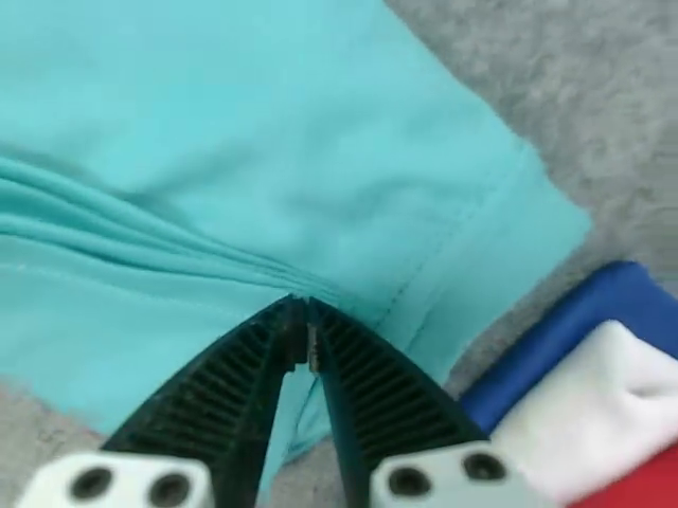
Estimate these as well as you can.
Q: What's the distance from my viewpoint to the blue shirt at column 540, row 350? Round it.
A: About 5 in.
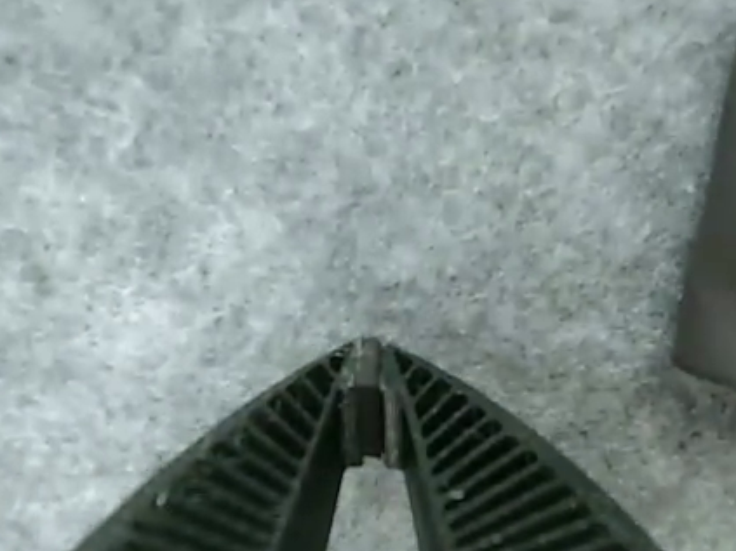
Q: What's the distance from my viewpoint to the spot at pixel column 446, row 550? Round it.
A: About 3 in.
